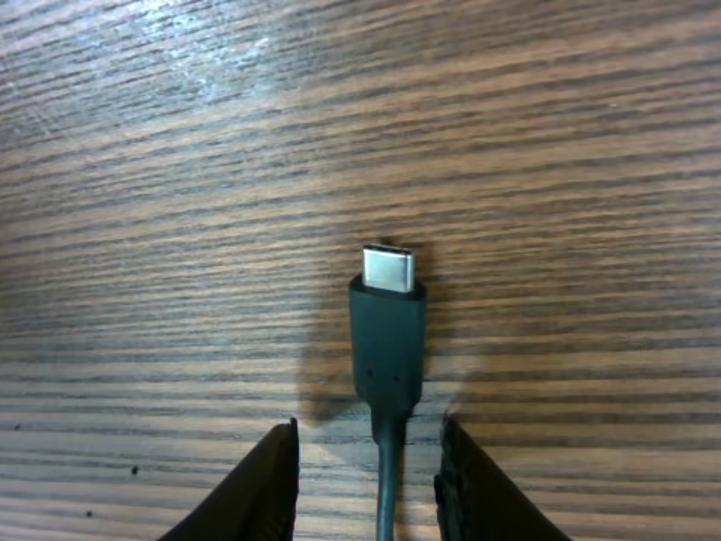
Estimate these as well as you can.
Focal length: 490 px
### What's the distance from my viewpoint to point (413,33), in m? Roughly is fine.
Its depth is about 0.06 m.

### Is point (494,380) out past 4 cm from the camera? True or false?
true

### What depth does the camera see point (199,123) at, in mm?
I'd say 75 mm.

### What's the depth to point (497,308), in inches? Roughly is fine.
It's about 3 in away.

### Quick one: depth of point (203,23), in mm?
It's about 67 mm away.

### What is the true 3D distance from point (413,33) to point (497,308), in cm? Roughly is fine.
Close to 4 cm.

